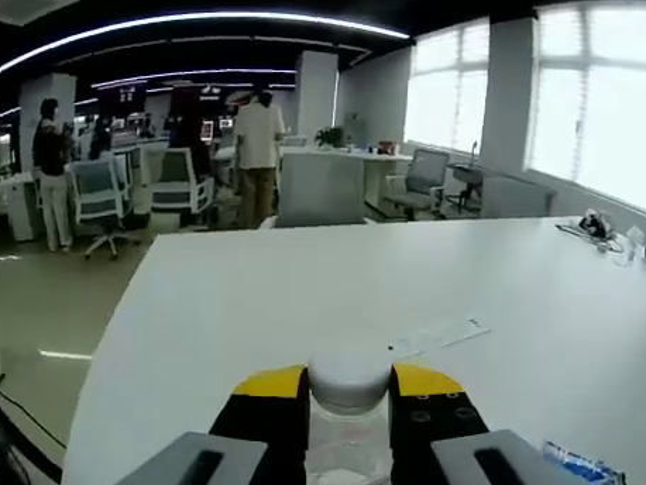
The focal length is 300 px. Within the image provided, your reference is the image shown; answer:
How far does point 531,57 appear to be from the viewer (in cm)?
193.0

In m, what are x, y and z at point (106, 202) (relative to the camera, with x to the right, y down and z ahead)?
(-1.878, -0.326, 2.047)

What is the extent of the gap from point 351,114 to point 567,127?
463.3cm

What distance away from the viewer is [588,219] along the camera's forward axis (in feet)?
3.788

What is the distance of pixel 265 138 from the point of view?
8.045 ft

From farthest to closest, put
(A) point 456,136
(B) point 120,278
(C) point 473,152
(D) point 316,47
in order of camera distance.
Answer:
(D) point 316,47
(A) point 456,136
(C) point 473,152
(B) point 120,278

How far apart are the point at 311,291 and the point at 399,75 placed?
15.958 ft

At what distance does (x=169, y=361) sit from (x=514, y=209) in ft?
5.757

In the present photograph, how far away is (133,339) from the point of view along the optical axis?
43.1 centimetres

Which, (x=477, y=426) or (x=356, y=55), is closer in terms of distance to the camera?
(x=477, y=426)

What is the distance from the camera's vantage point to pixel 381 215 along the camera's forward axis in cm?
355.6

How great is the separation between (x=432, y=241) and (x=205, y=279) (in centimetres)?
68.5

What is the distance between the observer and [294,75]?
5.614 m

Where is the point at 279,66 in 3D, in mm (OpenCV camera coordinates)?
(-987, -3707, 5496)

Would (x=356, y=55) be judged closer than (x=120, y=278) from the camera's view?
No

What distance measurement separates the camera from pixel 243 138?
8.010 feet

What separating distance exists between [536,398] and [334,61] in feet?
20.866

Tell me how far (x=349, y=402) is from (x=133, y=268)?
8.926 feet

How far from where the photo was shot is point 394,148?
3599 millimetres

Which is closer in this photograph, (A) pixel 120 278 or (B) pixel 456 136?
(A) pixel 120 278

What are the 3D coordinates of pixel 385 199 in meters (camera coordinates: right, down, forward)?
(0.662, -0.456, 3.081)

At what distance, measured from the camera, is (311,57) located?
5.083 m

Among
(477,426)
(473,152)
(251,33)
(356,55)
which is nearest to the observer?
(477,426)
